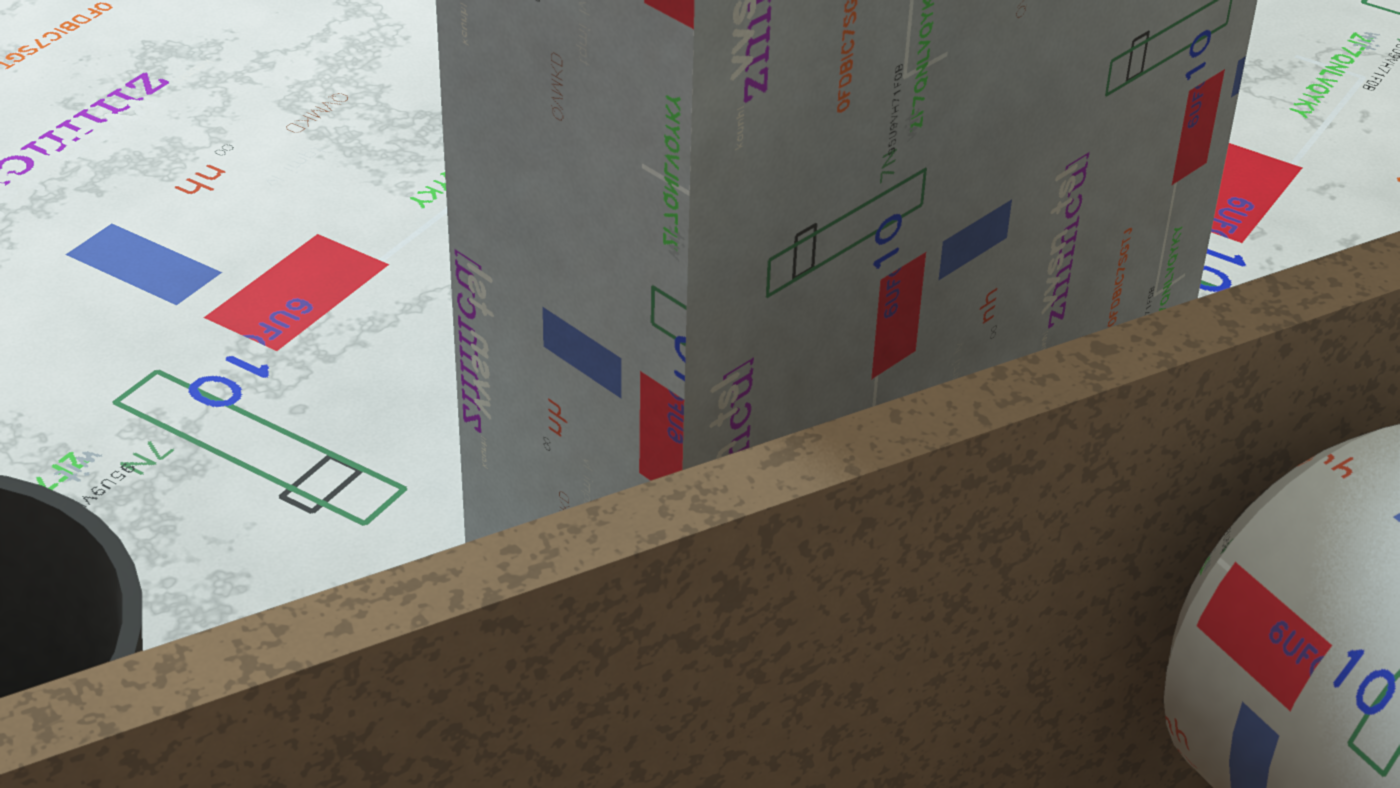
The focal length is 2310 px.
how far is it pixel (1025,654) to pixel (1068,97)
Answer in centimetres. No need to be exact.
12

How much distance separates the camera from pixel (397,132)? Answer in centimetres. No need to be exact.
63

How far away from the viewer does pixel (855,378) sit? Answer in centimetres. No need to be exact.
44

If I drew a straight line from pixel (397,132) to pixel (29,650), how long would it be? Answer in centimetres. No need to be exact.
27

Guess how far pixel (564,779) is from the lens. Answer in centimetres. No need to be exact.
35

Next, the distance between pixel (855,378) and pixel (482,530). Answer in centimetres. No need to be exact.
9

